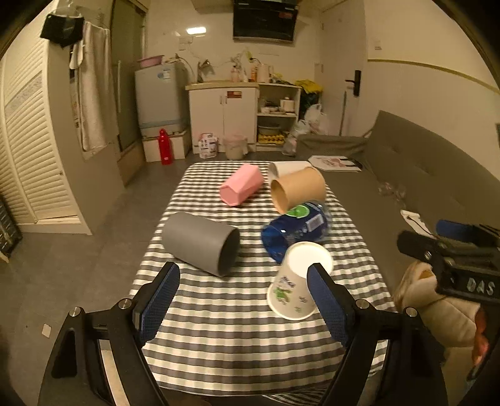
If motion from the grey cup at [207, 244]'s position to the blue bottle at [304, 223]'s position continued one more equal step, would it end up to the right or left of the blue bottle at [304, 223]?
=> Right
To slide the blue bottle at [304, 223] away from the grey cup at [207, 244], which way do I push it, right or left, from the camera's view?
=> Right
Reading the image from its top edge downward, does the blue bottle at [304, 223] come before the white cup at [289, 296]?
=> Yes
